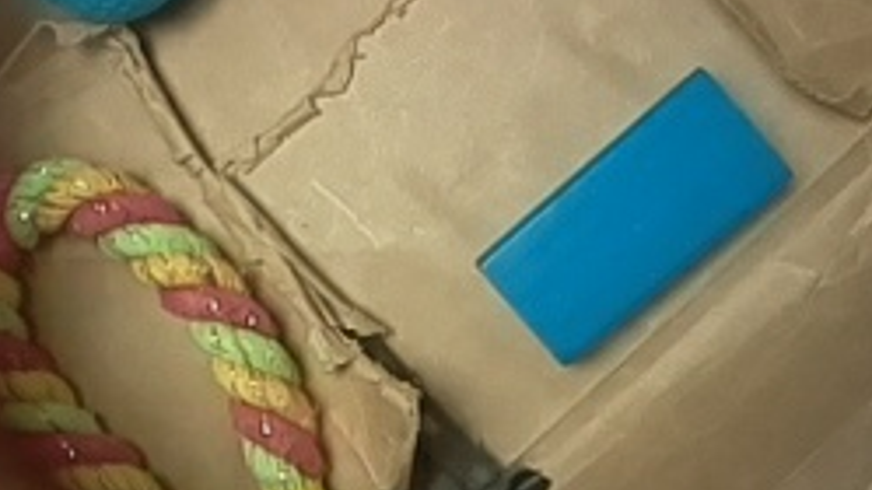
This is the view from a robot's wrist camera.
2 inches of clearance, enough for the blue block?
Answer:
Yes.
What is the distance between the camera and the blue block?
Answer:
9.6 inches.
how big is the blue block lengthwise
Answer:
2.5 inches.
